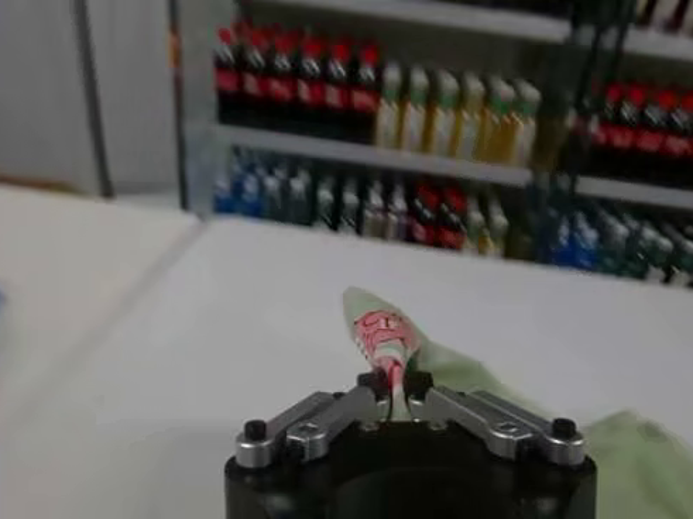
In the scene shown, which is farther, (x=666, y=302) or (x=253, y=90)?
(x=253, y=90)

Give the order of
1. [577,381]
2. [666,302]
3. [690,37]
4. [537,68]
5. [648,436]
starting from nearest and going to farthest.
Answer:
[648,436] → [577,381] → [666,302] → [690,37] → [537,68]

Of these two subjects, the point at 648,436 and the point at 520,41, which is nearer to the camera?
the point at 648,436

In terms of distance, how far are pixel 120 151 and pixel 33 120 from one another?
33.7 centimetres

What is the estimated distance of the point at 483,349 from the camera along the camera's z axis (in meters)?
0.44

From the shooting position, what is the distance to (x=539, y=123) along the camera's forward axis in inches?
47.63

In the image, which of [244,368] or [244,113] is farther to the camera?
[244,113]

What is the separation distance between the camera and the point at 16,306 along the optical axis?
1.365 feet

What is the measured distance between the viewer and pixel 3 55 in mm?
1793

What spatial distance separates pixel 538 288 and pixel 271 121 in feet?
3.06

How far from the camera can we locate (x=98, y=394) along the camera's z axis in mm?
342

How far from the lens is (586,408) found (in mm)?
381

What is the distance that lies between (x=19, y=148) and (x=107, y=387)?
2085mm

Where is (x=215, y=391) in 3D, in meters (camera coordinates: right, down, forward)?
(-0.099, 0.100, 0.355)

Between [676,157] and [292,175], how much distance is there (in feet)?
3.55

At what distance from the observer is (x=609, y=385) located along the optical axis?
16.13 inches

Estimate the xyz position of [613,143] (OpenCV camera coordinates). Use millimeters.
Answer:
(718, -313, 1207)

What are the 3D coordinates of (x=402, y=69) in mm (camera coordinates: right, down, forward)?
(156, -521, 1270)

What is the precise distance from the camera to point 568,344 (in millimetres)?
456

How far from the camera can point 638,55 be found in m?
1.34

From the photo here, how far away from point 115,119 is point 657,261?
2.03 m

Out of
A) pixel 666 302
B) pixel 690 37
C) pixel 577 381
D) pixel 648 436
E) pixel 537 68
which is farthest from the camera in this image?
pixel 537 68

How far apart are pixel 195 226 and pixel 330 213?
0.80 meters
